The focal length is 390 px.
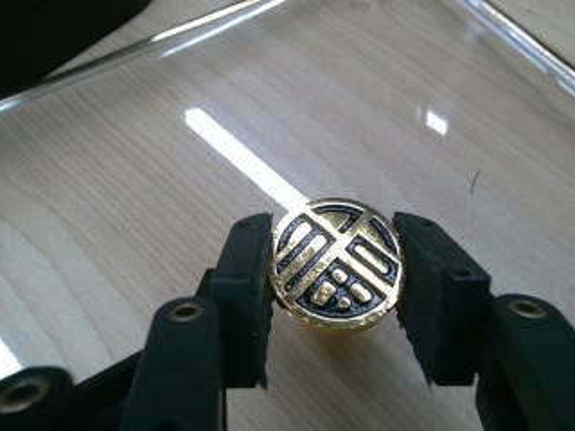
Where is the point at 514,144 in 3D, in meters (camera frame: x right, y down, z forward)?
(0.088, -0.028, 0.149)

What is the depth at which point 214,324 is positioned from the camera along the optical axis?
0.214 feet

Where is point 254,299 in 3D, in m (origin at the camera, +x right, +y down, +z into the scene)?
(-0.006, 0.016, 0.073)

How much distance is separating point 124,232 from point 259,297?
8.5 cm

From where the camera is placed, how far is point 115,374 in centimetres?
6.4

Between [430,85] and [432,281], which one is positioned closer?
[432,281]

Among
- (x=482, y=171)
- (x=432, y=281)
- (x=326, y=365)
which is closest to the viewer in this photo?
(x=432, y=281)

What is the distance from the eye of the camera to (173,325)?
0.213 feet

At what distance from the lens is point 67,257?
0.140 metres

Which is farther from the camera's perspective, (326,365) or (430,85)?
(430,85)

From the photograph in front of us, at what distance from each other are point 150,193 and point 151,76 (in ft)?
0.188

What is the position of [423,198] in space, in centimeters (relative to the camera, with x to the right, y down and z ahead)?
(5.0, -0.6, 14.2)

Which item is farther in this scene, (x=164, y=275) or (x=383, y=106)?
(x=383, y=106)

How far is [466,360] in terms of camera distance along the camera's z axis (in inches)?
2.91

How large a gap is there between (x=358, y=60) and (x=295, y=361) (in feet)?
0.414

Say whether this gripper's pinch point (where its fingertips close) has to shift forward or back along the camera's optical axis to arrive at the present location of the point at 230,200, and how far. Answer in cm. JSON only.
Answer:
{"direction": "forward", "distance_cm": 3.3}

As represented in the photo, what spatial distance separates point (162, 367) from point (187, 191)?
99mm

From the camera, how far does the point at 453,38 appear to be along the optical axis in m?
0.172

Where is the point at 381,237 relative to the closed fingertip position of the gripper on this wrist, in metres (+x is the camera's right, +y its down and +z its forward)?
(0.011, -0.001, -0.020)

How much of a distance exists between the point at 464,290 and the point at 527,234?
0.272ft

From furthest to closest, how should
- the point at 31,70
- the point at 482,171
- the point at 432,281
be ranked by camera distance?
1. the point at 31,70
2. the point at 482,171
3. the point at 432,281

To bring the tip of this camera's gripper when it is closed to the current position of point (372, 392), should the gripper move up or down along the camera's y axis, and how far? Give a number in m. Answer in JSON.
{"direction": "down", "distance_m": 0.047}

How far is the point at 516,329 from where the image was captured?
61 mm

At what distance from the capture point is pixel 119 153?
15.6cm

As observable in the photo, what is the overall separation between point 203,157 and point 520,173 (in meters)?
0.121

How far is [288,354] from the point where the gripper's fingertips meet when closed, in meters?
0.041

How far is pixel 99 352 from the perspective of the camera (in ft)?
0.415
